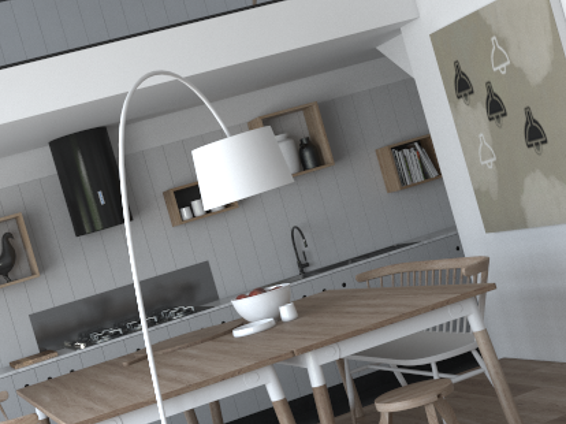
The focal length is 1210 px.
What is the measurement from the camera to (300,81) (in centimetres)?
911

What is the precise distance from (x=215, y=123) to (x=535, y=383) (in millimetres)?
3394

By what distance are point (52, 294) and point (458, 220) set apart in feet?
9.45

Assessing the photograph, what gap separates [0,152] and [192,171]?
57.2 inches

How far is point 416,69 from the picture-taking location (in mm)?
7568

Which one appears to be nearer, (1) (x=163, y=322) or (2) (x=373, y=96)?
(1) (x=163, y=322)

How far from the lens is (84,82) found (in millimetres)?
6677

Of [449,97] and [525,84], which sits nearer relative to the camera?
[525,84]

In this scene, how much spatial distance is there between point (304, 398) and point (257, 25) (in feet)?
8.94

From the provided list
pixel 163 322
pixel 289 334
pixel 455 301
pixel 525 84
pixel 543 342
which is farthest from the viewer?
pixel 163 322

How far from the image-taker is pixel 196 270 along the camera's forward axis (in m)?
8.74

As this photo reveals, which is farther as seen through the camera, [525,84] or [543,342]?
[543,342]

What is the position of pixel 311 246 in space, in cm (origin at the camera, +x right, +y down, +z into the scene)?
(21, 26, 902)

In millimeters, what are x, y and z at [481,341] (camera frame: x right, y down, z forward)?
(841, 547, 5122)

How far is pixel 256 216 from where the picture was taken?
8912 millimetres

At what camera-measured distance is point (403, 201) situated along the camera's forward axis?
928cm

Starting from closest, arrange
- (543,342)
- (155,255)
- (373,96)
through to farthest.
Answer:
(543,342) < (155,255) < (373,96)

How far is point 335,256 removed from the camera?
9.08 metres

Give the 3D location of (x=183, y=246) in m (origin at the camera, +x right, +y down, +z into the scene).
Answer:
(-0.72, 0.25, 8.72)

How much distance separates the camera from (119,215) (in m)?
8.20

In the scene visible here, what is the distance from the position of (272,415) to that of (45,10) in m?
3.20

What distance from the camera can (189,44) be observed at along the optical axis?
688cm

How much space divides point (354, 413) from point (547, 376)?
106 cm
